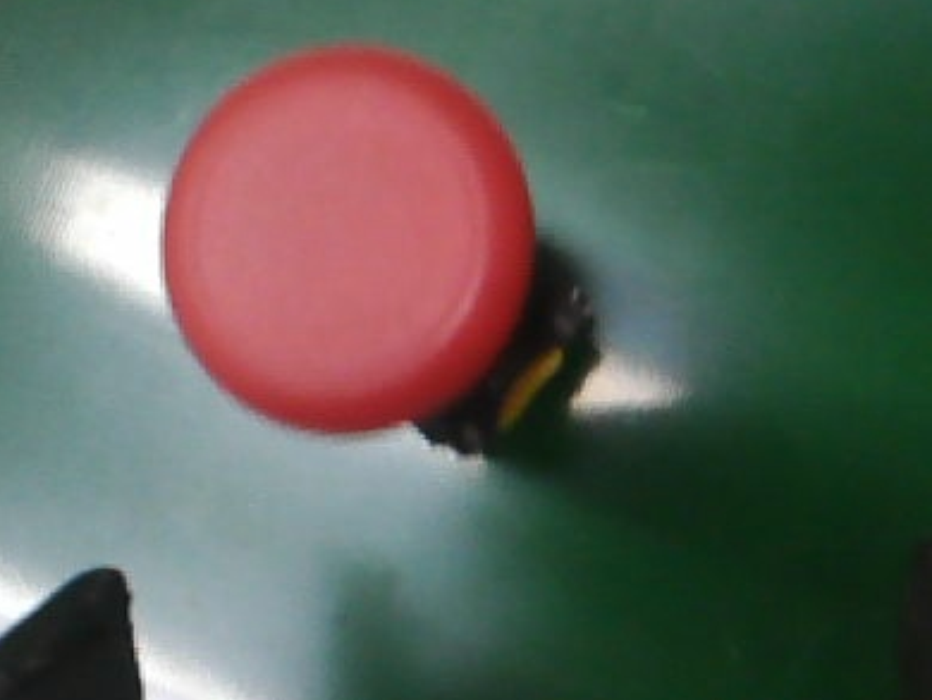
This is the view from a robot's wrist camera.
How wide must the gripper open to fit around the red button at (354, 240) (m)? 0.038 m
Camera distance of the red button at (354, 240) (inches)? 4.6 in
